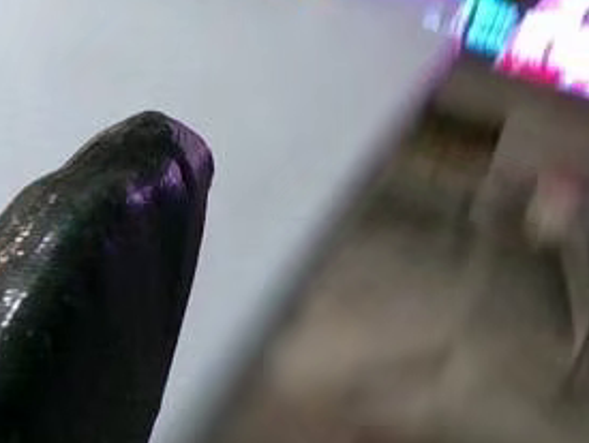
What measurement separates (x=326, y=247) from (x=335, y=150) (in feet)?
0.359

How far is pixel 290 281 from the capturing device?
45.1 centimetres

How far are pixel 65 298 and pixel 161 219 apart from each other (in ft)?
0.062

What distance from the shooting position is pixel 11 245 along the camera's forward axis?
0.074 m

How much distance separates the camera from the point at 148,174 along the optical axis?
8.6 centimetres

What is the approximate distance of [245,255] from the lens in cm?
45.2

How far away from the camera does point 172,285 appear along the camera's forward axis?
93 millimetres

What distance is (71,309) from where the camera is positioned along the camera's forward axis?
7.1cm

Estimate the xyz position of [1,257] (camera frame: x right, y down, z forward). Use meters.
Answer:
(-0.023, 0.003, 0.073)

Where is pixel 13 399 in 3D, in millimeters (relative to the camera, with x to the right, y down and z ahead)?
(-19, 12, 65)

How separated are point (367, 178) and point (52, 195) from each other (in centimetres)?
53.8

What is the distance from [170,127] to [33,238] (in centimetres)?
2.7

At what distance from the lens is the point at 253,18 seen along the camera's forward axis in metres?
0.901

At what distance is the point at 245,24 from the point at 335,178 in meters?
0.376

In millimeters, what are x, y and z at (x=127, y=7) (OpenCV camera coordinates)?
(-167, -217, 879)

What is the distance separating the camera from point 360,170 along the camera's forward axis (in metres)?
0.589

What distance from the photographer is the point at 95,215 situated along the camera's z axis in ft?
0.252
